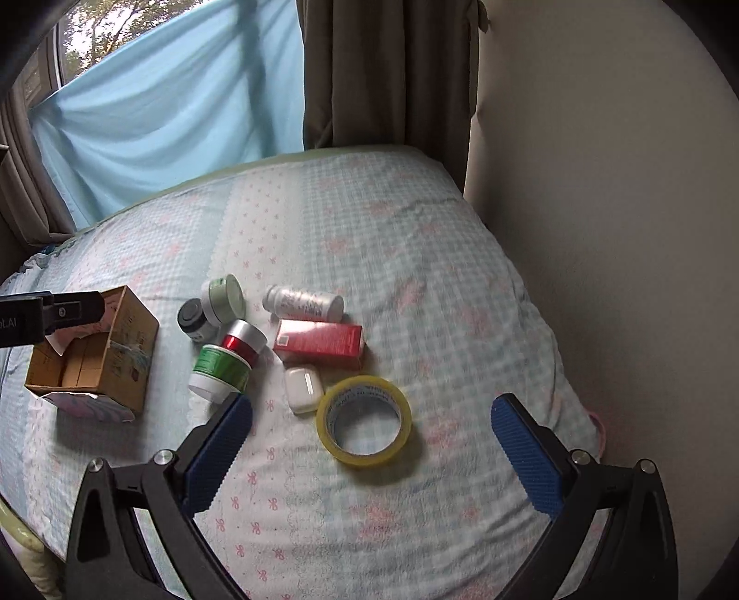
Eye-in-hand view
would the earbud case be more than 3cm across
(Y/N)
Y
